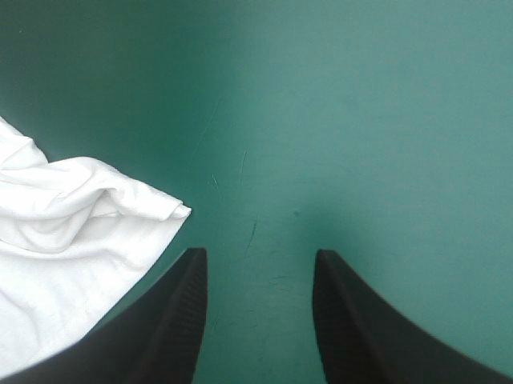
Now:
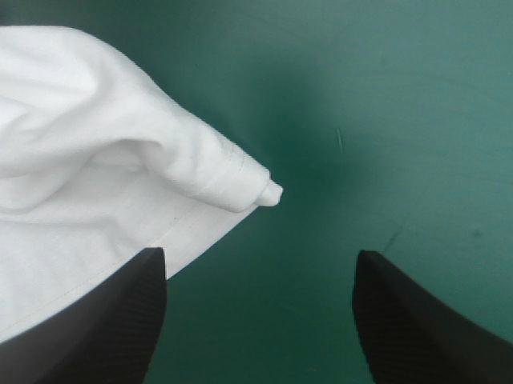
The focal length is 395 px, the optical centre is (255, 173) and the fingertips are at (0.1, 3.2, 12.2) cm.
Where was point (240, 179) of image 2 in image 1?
[162, 204]
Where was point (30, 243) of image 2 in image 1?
[66, 271]
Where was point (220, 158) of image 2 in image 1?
[149, 195]
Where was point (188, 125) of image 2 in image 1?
[132, 182]
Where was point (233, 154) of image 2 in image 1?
[157, 193]
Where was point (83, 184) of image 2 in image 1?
[90, 229]
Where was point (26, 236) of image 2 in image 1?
[64, 267]
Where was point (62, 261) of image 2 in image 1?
[84, 278]
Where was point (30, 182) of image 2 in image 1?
[64, 230]
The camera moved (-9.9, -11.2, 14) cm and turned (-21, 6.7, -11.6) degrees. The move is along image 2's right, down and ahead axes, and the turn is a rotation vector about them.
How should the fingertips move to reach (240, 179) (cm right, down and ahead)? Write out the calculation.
Same point in image 1: (162, 204)
Lens distortion: small
Corrected for the turn = (162, 204) rotated by (21, -6.7, 11.6) degrees = (116, 28)
Parallax in y = 28 - 179 = -151 px
Pixels from centre = 28 - 173 = -145 px
Depth = (focal length × move down - pixels from centre × move ahead) / parallax = (395 × (-11.2) - (-145) × 14) / (-151) = (-4424 - (-2030)) / (-151) = -2394 / (-151) = 15.9 cm
Right of the camera = (x - centre x) × depth / focal length = (240 - 255) × 15.9 / 395 = -0.6 cm
Down from the camera = (y - centre y) × depth / focal length = (179 - 173) × 15.9 / 395 = 0.2 cm
From the fingertips = (right, down, depth) - fingertips = (-0.6, 0.2, 15.9) - (0.1, 3.2, 12.2) = (-0.7, -3.0, 3.7) cm
If I closed now, would that point be between the fingertips? no
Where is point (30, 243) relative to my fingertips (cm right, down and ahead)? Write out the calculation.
Same point in image 1: (66, 271)
Lens distortion: small
Corrected for the turn = (66, 271) rotated by (21, -6.7, 11.6) degrees = (5, 79)
Parallax in y = 79 - 243 = -164 px
Pixels from centre = 79 - 173 = -94 px
Depth = (focal length × move down - pixels from centre × move ahead) / parallax = (395 × (-11.2) - (-94) × 14) / (-164) = (-4424 - (-1316)) / (-164) = -3108 / (-164) = 19.0 cm
Right of the camera ≈ -10.7 cm
Down from the camera ≈ 3.3 cm
From the fingertips = (right, down, depth) - fingertips = (-10.7, 3.3, 19.0) - (0.1, 3.2, 12.2) = (-10.8, 0.1, 6.8) cm
If I closed now, would that point be between the fingertips? no
